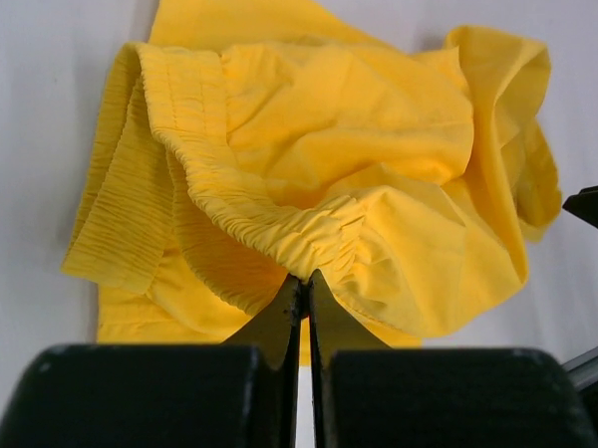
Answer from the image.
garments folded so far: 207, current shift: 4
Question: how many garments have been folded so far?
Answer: 207 garments

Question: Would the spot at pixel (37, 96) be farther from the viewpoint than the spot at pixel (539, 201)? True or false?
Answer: False.

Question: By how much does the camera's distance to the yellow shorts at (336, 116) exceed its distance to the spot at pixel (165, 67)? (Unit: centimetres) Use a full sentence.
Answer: The depth of the yellow shorts at (336, 116) exceeds that of the spot at pixel (165, 67) by 4.7 cm.

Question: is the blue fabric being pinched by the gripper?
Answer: the fabric at the gripper is yellow, not blue.

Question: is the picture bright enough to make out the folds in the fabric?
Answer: yes, bright enough

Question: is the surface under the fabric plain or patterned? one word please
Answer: plain

